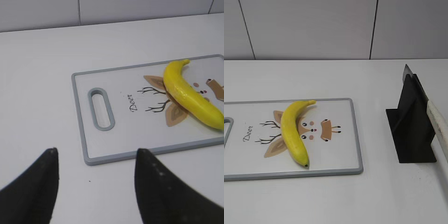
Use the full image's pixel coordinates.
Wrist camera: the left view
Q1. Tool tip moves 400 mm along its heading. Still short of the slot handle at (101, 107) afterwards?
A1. No.

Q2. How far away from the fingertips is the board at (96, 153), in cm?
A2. 27.2 cm in a straight line.

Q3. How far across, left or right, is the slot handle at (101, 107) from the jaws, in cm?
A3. 1.2 cm right.

